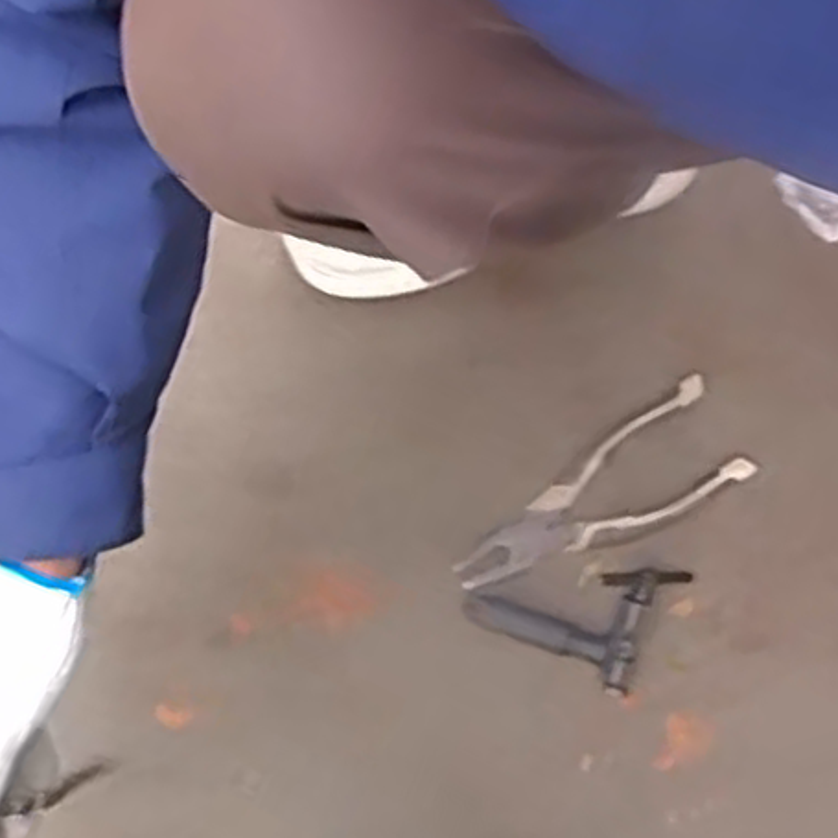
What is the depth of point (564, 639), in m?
0.693
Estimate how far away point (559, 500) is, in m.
0.728
